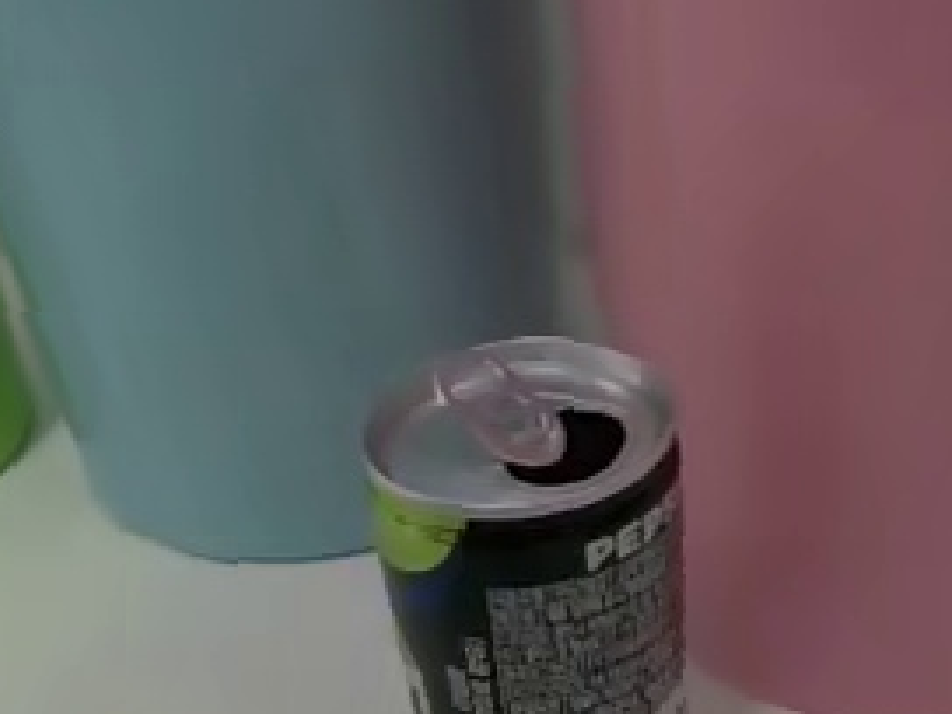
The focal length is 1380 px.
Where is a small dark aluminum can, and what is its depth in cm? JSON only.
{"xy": [540, 642], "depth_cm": 22.0}
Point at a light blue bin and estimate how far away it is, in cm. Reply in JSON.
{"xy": [232, 8], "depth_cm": 28.8}
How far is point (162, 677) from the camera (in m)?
0.34
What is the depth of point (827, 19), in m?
0.22
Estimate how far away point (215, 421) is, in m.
0.35
